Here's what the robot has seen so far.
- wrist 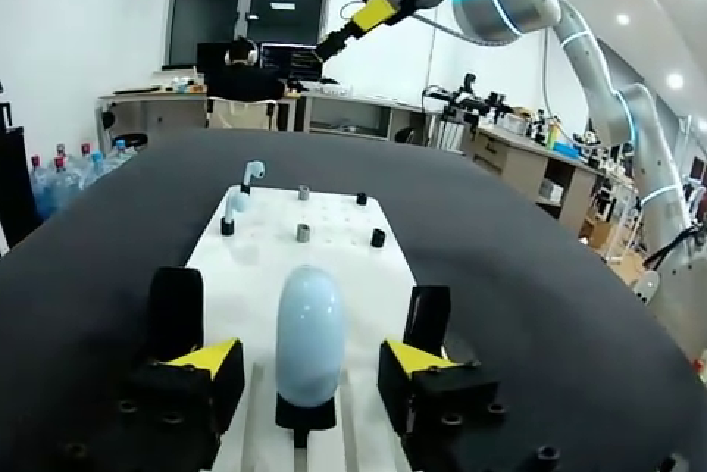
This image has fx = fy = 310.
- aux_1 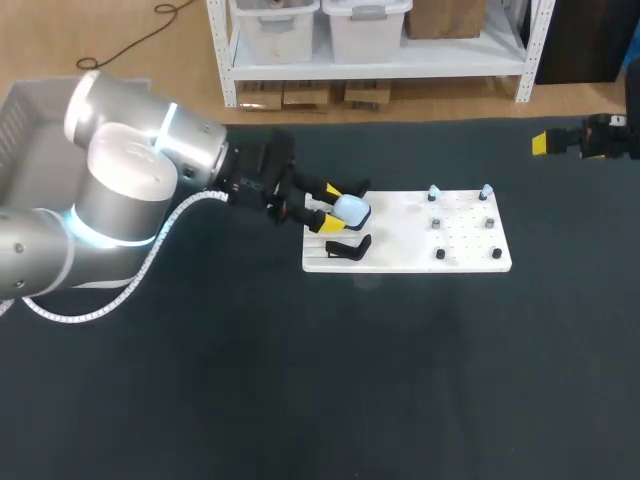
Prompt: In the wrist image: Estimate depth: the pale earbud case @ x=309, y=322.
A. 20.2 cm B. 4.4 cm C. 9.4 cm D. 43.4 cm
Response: C

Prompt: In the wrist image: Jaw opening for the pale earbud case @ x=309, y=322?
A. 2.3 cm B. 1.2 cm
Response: A

